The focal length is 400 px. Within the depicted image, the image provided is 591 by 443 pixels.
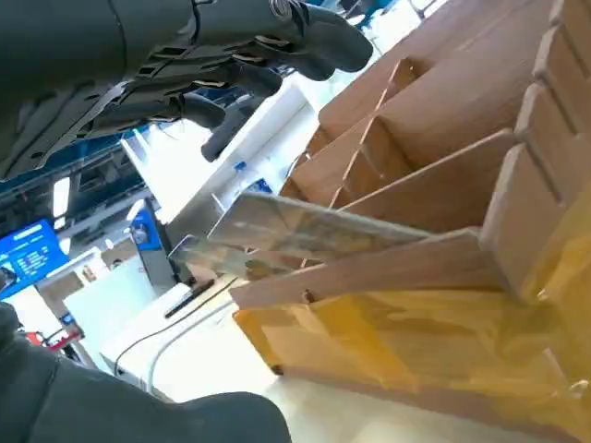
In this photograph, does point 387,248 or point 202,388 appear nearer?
point 387,248

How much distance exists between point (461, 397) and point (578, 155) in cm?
8.9

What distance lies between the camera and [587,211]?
11.6 centimetres

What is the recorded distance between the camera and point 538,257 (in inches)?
4.13

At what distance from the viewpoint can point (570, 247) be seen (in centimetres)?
11.0

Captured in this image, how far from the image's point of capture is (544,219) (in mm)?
107

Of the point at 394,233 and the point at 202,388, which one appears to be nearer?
the point at 394,233

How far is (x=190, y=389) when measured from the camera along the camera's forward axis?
13.61 inches

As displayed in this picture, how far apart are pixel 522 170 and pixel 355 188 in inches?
4.10

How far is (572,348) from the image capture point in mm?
109

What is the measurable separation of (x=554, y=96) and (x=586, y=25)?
4.1cm

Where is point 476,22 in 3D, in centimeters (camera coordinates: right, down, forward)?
(9.4, -10.3, 20.9)

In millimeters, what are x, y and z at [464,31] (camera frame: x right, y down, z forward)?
(90, -101, 215)

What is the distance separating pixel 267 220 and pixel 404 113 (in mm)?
126

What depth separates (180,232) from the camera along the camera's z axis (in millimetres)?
1374

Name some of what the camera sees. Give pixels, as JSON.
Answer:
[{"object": "clear-sleeved card", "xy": [311, 227]}]

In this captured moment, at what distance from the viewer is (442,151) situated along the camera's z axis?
208 mm

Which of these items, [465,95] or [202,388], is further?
[202,388]
